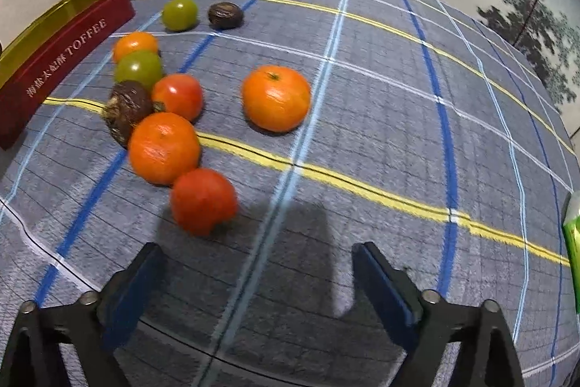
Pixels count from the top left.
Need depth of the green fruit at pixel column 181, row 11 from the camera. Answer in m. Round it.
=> 0.19 m
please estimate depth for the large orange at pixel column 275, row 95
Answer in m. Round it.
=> 0.13 m
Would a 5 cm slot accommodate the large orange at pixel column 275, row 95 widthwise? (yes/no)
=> yes
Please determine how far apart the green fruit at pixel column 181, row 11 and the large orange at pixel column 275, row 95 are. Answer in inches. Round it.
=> 6 in
